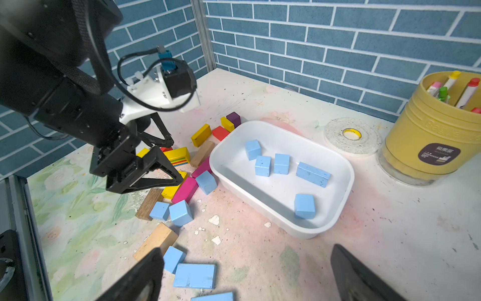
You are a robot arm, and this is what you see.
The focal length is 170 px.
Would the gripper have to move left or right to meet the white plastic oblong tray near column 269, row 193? right
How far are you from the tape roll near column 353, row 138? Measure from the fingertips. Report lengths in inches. 16.9 inches
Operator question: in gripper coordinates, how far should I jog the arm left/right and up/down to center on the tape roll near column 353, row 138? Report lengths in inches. right: 10.5 inches, down: 2.4 inches
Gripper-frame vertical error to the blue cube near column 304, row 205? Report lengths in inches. down: 4.5 inches
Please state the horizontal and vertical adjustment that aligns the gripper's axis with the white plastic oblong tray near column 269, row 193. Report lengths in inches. right: 2.1 inches, down: 5.2 inches
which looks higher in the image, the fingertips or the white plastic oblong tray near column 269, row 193 the white plastic oblong tray near column 269, row 193
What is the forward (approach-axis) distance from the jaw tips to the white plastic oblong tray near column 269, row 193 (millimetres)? 218 millimetres
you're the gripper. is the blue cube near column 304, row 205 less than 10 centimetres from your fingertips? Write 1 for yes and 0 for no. 0
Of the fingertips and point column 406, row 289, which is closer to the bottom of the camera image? point column 406, row 289
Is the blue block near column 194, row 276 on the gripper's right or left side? left
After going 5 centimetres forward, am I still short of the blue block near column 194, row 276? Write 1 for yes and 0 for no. 1
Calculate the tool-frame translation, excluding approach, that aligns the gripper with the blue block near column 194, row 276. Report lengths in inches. left: 3.0 inches, down: 7.2 inches
